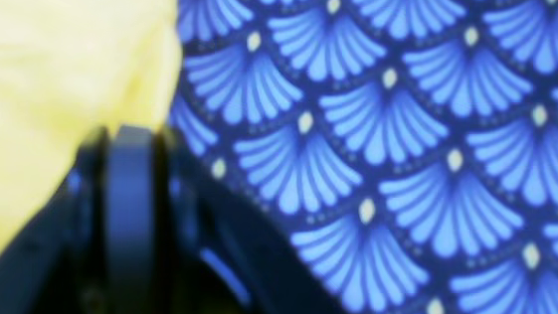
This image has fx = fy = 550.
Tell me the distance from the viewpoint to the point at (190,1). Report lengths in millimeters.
~161 millimeters

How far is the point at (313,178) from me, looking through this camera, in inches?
~5.8 inches

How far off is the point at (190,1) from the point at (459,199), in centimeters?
~9.0 centimeters

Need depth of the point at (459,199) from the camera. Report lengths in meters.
~0.151 meters

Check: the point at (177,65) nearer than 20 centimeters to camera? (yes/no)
yes

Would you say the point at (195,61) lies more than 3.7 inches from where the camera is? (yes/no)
yes

